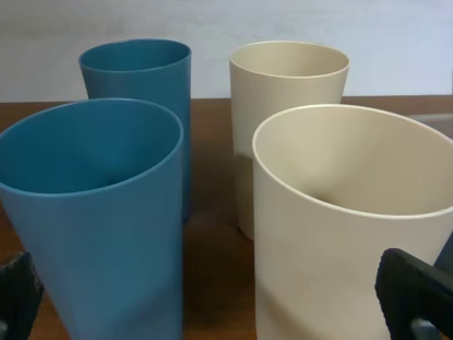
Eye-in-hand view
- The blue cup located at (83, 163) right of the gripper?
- no
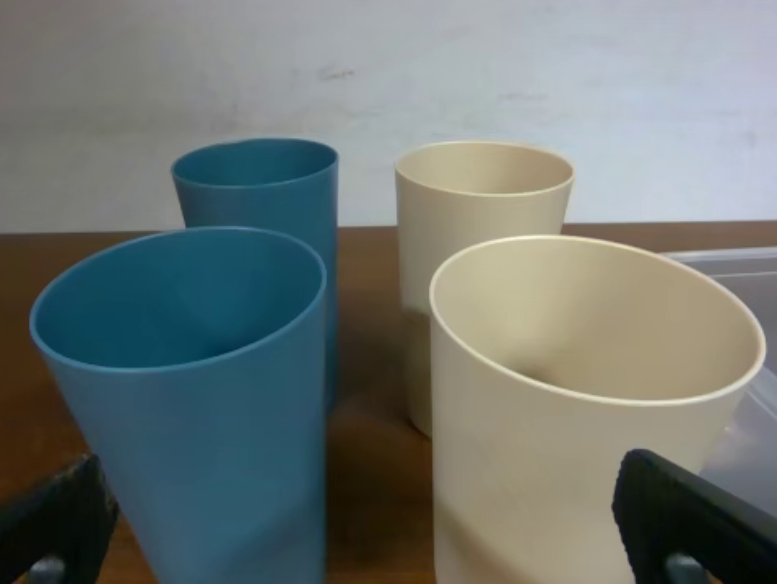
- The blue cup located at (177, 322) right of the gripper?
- no
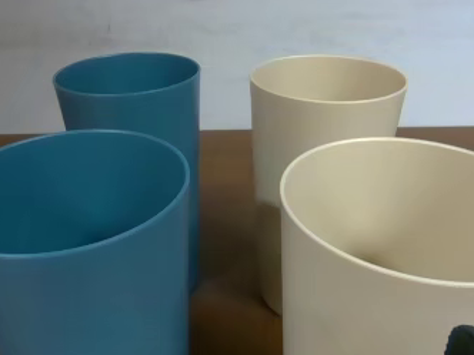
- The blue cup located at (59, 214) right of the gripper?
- no
